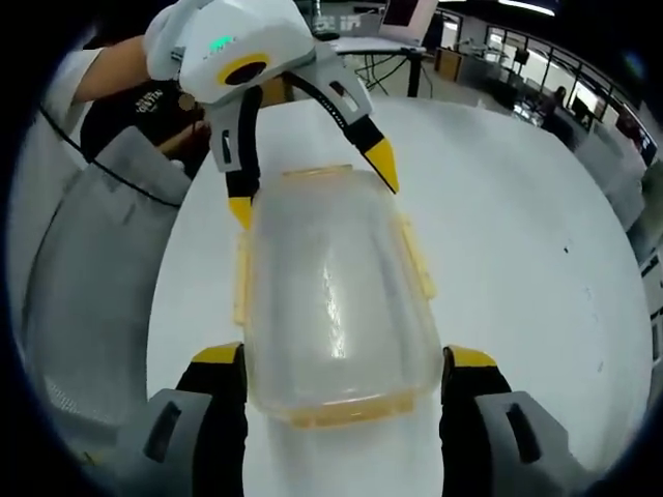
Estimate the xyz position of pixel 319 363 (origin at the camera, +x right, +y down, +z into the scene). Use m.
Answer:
(-0.011, 0.060, 0.108)

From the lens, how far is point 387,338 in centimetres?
11.4

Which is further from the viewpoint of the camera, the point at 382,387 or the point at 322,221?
the point at 322,221

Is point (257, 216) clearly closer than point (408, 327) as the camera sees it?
No

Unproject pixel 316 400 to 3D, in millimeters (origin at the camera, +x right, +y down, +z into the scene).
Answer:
(-12, 77, 96)

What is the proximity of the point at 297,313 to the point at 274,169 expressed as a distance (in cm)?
24.4

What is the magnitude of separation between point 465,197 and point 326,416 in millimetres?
288

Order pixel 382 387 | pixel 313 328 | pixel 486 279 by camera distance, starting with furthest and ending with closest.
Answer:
1. pixel 486 279
2. pixel 313 328
3. pixel 382 387

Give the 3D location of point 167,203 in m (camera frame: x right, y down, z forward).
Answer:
(-0.282, -0.081, 0.272)

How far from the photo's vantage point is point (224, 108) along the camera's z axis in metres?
0.119

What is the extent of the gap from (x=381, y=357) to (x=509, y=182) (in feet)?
1.172

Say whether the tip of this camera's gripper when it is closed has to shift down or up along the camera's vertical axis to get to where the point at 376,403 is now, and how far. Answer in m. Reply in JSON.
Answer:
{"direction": "down", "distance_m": 0.025}

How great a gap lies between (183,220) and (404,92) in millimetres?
2887

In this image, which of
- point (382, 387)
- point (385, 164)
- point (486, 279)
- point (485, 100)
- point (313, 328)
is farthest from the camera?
point (485, 100)

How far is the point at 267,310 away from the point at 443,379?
107 mm

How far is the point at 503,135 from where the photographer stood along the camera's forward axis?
0.376m

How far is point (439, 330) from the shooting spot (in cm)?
17.2

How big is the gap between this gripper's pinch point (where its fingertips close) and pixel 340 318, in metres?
0.022

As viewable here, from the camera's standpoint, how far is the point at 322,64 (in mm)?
108

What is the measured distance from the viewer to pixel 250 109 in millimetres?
132

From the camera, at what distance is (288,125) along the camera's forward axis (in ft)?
1.223

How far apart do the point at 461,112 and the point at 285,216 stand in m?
0.565

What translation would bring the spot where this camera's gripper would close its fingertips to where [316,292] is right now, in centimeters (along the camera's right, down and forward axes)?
(-2.5, -3.1, 0.3)

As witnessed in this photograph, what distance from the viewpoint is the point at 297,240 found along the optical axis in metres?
0.148

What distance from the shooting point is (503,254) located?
0.681 ft

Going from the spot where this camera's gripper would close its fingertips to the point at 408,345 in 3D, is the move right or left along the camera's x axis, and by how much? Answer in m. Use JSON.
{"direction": "right", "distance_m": 0.027}

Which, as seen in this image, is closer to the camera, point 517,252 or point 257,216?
point 257,216
